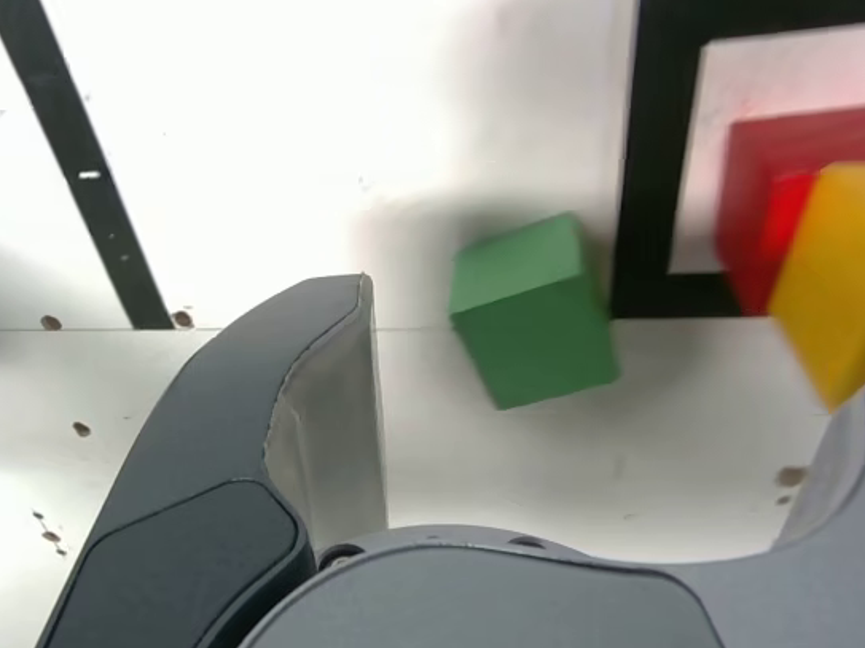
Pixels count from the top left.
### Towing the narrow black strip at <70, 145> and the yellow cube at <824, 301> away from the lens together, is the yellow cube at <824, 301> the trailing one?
yes

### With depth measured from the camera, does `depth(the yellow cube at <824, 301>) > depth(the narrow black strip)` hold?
no

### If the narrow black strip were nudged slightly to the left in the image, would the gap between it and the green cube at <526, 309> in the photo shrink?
no

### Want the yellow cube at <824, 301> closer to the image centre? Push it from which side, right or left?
right

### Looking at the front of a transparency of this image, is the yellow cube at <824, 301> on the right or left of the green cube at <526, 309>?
right

